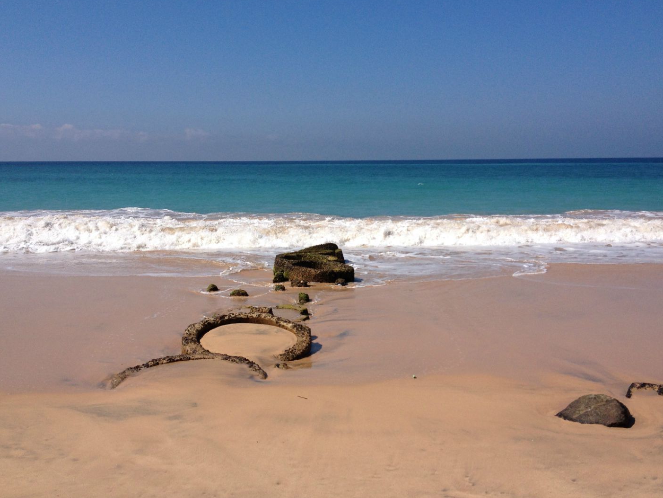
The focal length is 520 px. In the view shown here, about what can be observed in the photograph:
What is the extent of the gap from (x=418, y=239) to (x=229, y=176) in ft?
117

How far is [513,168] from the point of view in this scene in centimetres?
6654

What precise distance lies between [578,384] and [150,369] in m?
3.74

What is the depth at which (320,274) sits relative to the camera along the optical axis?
8.12 m

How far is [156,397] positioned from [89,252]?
794cm

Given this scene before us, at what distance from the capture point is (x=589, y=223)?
1407 cm

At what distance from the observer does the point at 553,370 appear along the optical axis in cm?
476

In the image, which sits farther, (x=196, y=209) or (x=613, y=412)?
(x=196, y=209)

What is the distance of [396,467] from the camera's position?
306 centimetres

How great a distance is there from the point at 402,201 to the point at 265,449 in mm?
20668

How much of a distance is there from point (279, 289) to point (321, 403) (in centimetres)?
392

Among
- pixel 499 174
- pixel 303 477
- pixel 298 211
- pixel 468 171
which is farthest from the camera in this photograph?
pixel 468 171

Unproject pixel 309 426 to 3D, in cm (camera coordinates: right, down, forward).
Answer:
(-15, 122, 355)

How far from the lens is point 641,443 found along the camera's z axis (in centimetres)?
340

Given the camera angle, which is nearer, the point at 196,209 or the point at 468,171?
the point at 196,209

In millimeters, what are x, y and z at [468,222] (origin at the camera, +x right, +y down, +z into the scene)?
(3878, -756, 14599)

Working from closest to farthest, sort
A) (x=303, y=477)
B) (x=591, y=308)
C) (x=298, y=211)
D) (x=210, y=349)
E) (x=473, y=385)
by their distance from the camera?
(x=303, y=477)
(x=473, y=385)
(x=210, y=349)
(x=591, y=308)
(x=298, y=211)

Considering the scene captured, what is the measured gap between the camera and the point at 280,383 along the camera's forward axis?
4394 millimetres

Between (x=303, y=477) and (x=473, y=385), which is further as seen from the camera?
(x=473, y=385)

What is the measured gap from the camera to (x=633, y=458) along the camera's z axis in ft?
10.6

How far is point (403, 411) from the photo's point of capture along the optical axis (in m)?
3.82

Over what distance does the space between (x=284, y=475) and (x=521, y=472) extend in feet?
4.50

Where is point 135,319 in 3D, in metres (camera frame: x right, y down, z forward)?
(-2.36, 0.85, 6.19)
